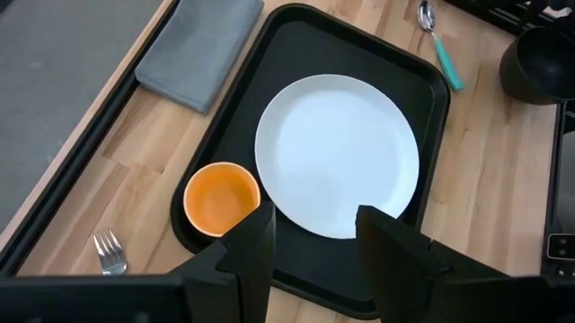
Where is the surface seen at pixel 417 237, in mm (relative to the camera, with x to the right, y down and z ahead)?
(33, 19, 76)

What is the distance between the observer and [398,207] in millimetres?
450

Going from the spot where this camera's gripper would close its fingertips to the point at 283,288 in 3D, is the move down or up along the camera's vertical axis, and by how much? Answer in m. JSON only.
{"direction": "down", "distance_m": 0.149}

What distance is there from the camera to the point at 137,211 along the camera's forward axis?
39.8 centimetres

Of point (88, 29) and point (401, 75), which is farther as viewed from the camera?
point (88, 29)

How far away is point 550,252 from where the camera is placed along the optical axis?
48.4 centimetres

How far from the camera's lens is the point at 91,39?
129.7 centimetres

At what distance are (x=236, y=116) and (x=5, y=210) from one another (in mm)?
1185

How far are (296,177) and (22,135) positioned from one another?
1.30 m

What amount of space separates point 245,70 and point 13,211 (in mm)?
1188

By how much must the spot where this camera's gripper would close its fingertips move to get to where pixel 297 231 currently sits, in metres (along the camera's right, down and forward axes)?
(0.001, 0.079, 0.320)

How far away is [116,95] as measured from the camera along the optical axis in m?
0.42

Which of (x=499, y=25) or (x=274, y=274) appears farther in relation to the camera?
(x=499, y=25)

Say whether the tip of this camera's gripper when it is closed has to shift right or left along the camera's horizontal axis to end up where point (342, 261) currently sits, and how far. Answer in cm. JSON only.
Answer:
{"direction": "right", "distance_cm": 6.8}

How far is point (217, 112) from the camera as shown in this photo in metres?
0.44

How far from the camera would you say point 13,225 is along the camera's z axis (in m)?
0.36

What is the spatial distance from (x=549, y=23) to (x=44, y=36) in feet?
5.81

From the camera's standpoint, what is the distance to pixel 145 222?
0.40 meters

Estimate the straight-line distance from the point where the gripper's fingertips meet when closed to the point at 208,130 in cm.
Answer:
35.1

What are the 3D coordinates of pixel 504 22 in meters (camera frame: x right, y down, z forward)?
(0.448, -0.296, 0.601)

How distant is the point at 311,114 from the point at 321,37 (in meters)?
0.16

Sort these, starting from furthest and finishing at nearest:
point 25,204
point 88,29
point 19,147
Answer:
1. point 88,29
2. point 19,147
3. point 25,204

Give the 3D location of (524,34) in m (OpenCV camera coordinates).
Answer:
(0.425, -0.236, 0.522)

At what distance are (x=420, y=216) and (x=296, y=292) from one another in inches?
8.77

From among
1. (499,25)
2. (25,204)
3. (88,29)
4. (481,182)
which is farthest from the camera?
(88,29)

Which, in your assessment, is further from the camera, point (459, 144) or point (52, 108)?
point (52, 108)

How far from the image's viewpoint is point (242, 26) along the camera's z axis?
1.596ft
